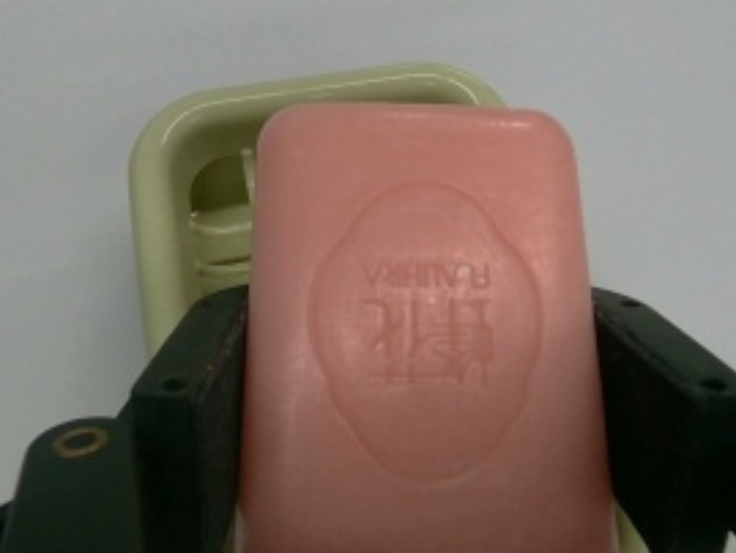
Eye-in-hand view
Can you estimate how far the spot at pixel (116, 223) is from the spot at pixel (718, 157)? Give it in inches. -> 6.7 in
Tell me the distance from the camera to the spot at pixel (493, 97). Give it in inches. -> 5.4 in
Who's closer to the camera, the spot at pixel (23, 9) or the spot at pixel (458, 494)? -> the spot at pixel (458, 494)
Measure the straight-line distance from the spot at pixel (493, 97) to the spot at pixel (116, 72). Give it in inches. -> 4.1 in
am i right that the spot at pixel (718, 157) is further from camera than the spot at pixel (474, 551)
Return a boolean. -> true
